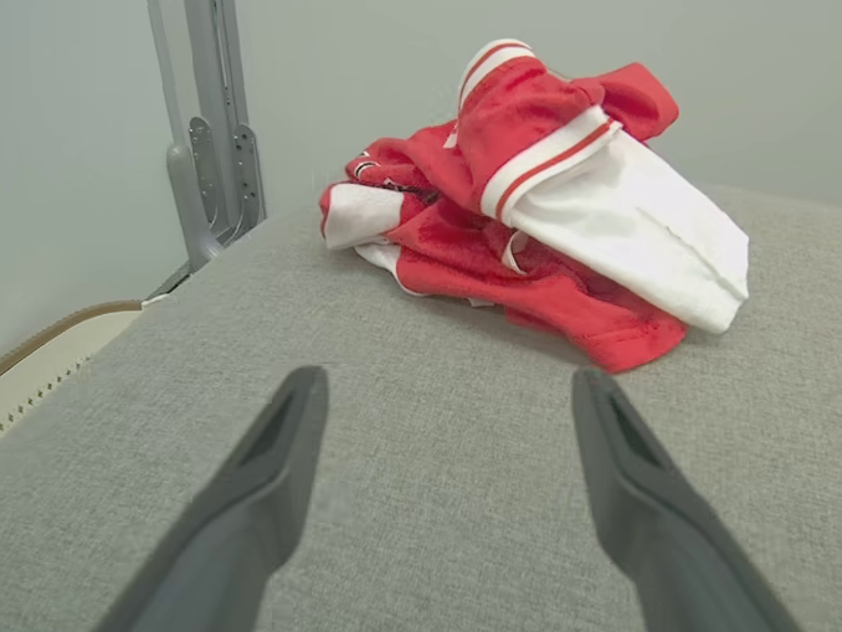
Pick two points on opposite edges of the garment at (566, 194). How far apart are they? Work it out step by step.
True size ≈ 18.2 cm
Edge pixels: (414, 134), (745, 265)
Size in pixels = √((745 − 414)² + (265 − 134)²) = 356 px
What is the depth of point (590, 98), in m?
0.26
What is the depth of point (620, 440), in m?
0.09
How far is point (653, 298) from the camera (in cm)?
27.4
